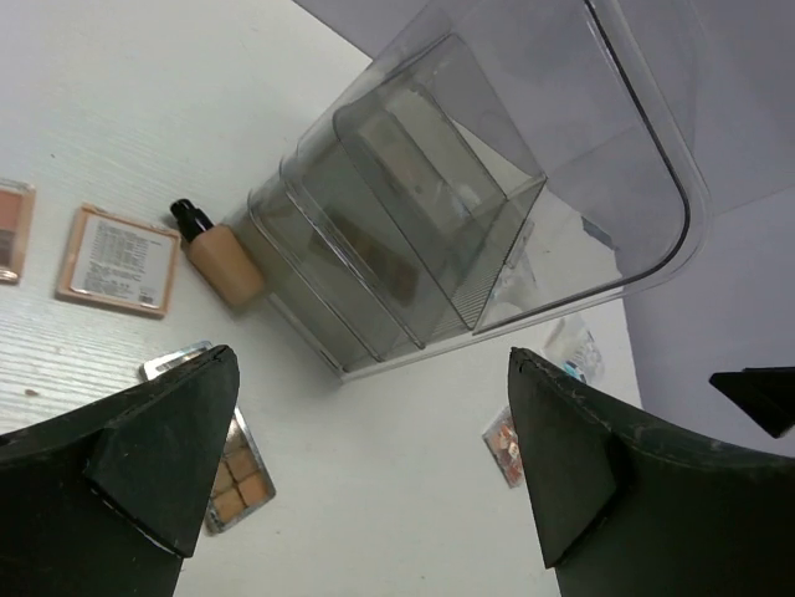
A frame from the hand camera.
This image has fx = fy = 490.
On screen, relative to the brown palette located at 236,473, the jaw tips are higher.
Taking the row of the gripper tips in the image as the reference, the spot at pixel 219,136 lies above it.
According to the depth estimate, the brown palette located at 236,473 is 36 centimetres from the camera.
